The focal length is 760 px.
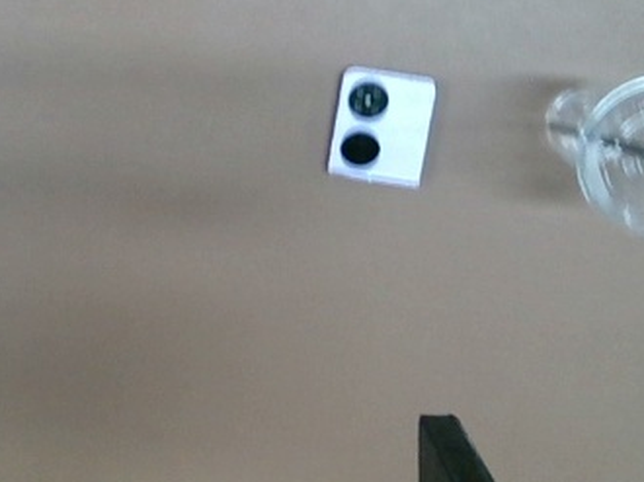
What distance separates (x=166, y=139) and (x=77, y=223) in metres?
0.11

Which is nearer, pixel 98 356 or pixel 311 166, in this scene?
pixel 311 166

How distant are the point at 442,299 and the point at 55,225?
33.8 centimetres

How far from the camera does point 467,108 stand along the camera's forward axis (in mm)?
613

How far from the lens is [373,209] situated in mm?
638

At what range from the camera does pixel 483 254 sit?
64.8 cm

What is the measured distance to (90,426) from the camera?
0.70 metres

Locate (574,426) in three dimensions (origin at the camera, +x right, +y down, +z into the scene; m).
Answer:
(0.215, 0.157, 0.691)

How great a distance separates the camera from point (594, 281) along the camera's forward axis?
65.4 centimetres

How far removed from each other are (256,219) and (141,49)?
0.17 m

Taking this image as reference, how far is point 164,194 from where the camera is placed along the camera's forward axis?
0.64 m

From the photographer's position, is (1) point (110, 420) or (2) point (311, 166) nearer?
(2) point (311, 166)

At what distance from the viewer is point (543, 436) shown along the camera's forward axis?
27.34 inches

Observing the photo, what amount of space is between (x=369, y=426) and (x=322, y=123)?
0.894 feet

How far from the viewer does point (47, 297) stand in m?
0.66

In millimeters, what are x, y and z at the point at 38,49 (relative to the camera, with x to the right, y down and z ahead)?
(-238, -159, 600)

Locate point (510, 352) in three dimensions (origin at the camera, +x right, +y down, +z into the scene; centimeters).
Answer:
(15.8, 9.2, 67.3)

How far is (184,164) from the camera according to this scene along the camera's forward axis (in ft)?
2.06

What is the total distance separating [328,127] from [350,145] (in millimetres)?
23

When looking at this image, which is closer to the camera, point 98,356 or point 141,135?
point 141,135

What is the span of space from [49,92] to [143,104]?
8.1 cm
